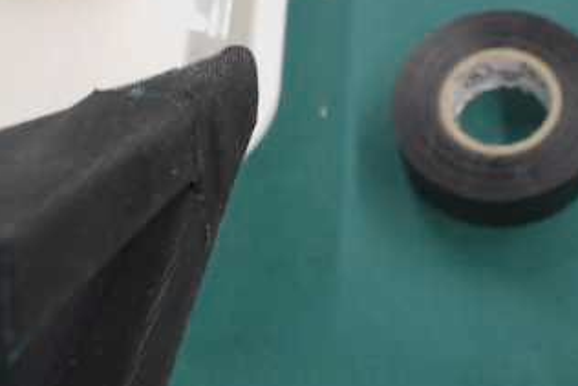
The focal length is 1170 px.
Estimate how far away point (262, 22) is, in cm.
34.9
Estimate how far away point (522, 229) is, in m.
0.350
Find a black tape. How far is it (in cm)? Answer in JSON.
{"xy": [483, 183], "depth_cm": 33.9}
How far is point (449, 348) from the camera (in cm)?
33.1
